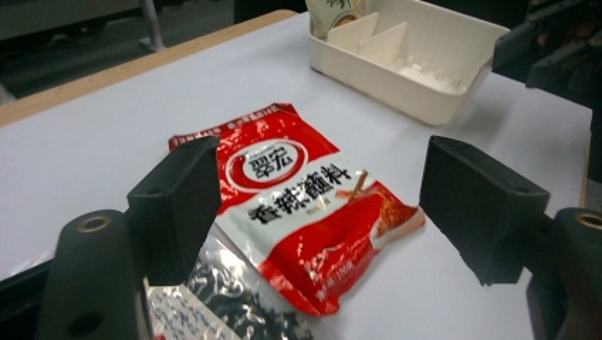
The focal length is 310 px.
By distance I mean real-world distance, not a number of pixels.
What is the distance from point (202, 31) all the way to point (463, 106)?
1.980 metres

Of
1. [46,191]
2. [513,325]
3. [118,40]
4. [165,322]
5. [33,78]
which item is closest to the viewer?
[165,322]

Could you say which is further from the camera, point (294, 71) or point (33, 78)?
point (33, 78)

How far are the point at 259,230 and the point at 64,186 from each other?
0.588 feet

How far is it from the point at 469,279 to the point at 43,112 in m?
0.450

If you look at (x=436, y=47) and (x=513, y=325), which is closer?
(x=513, y=325)

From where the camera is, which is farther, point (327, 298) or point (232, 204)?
point (232, 204)

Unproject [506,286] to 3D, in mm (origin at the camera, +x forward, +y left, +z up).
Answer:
(242, -163, -93)

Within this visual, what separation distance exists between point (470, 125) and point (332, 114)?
178 mm

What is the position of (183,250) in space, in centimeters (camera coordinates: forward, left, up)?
(7.9, 3.0, -2.1)

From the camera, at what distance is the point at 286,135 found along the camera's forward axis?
33.8cm

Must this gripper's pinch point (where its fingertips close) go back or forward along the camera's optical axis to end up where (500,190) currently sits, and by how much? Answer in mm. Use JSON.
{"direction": "back", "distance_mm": 32}

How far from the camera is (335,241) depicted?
0.741ft

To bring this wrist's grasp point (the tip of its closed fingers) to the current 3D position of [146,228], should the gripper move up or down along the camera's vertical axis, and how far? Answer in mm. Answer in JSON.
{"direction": "down", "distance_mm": 19}

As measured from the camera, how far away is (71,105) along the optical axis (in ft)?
1.132

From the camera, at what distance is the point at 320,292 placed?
201 mm

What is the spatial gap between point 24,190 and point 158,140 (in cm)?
11.5

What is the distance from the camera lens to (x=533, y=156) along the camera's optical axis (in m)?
0.359

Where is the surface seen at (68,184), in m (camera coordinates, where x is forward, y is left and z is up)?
(0.268, 0.204, -0.013)

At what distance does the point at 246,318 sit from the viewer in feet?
0.628

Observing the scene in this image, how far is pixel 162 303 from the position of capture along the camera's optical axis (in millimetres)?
191

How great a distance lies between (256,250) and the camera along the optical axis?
233mm

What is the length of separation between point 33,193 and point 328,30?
1.246 ft

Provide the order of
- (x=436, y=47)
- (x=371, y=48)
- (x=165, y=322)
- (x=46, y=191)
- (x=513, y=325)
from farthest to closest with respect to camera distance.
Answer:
(x=436, y=47)
(x=371, y=48)
(x=46, y=191)
(x=513, y=325)
(x=165, y=322)

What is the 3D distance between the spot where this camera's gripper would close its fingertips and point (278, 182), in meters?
0.183

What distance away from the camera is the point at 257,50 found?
48.4cm

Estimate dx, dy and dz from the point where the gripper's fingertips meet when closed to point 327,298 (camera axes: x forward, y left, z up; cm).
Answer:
(9.4, -1.3, -8.9)
